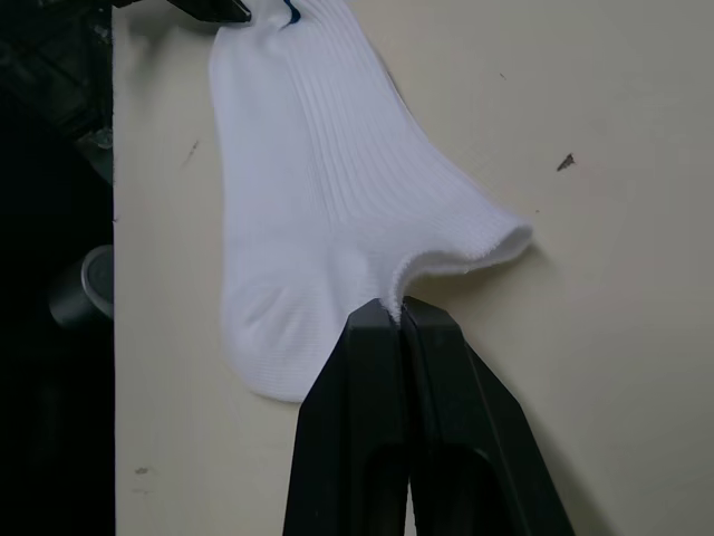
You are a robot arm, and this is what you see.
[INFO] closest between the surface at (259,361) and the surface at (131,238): The surface at (259,361).
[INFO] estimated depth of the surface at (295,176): 156 mm.
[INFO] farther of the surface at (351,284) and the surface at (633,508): The surface at (351,284).
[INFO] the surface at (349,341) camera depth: 73 mm.
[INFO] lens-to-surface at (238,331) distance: 129 mm.
